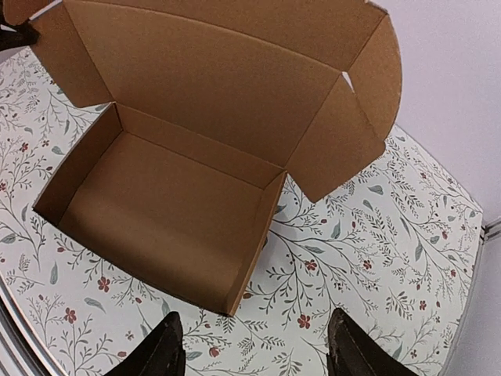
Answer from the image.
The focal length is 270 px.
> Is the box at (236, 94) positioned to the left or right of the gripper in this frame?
Pretty sure it's left.
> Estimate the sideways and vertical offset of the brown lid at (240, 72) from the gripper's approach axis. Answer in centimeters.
It's 0.9 cm to the left and 8.6 cm up.
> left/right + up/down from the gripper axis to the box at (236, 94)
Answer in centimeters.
The alignment correction needed for the box at (236, 94) in gripper coordinates is 1.4 cm to the left and 6.7 cm up.
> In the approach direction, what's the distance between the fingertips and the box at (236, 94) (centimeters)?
Roughly 17.0 cm.
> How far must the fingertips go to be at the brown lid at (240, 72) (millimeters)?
It's 173 mm.
